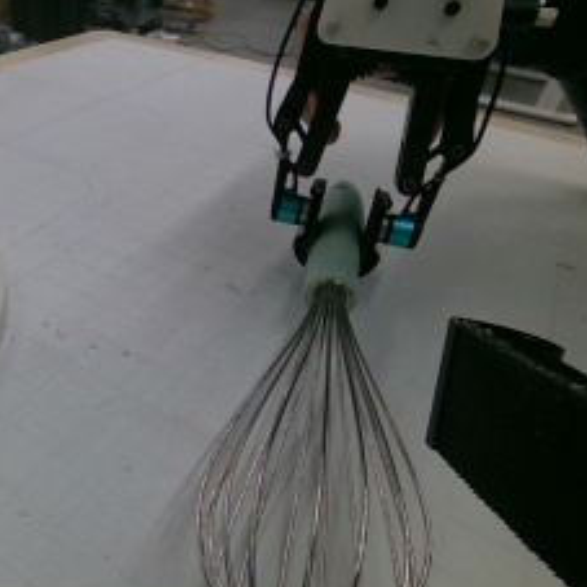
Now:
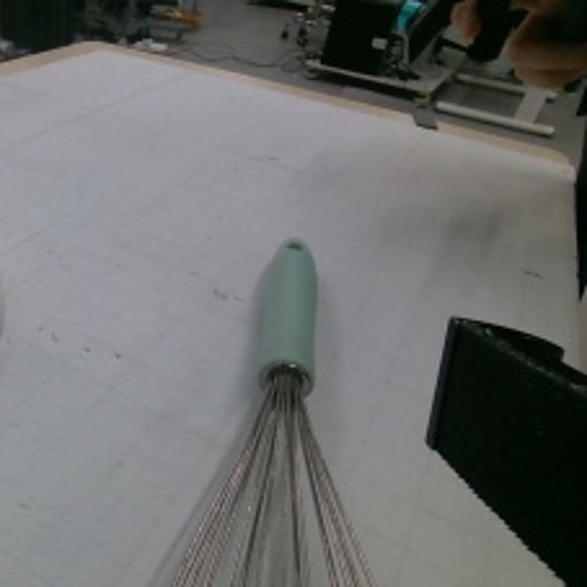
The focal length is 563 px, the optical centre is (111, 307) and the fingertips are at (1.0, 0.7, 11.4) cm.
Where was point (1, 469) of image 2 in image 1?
[1, 474]
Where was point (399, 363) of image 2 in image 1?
[423, 361]
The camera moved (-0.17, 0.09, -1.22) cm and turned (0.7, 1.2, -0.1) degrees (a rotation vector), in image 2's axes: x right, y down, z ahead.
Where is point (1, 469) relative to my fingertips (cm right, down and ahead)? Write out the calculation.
In image 1: (1, 474)
Lens distortion: small
Corrected for the turn = (1, 474) rotated by (-0.7, -1.2, 0.1) degrees = (-12, 482)
Shift in x = -12 - 1 = -13 px
Pixels from centre = -12 - 111 = -123 px
Depth = (focal length · move right - pixels from centre · move ahead) / shift = (563 · (-0.17) - (-123) · (-1.22)) / (-13) = (-95.71 - 150.06) / (-13) = -245.77 / (-13) = 18.9 cm
Right of the camera = (x - centre x) · depth / focal length = (1 - 111) · 18.9 / 563 = -3.7 cm
Down from the camera = (y - centre y) · depth / focal length = (469 - 307) · 18.9 / 563 = 5.4 cm
From the fingertips = (right, down, depth) - fingertips = (-3.7, 5.4, 18.9) - (1.0, 0.7, 11.4) = (-4.7, 4.7, 7.5) cm
Would closing now pinch that exact spot? no
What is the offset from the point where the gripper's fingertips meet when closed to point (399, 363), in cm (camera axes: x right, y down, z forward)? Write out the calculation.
In image 1: (423, 361)
Lens distortion: small
Corrected for the turn = (423, 361) rotated by (-0.7, -1.2, 0.1) degrees = (408, 368)
Shift in x = 408 - 399 = 9 px, too small to triangulate
Estimated depth ≈ 26.1 cm
Right of the camera = (x - centre x) · depth / focal length = (399 - 111) · 26.1 / 563 = 13.4 cm
Down from the camera = (y - centre y) · depth / focal length = (363 - 307) · 26.1 / 563 = 2.6 cm
From the fingertips = (right, down, depth) - fingertips = (13.4, 2.6, 26.1) - (1.0, 0.7, 11.4) = (12.4, 1.9, 14.7) cm
Would closing now pinch that exact spot? no
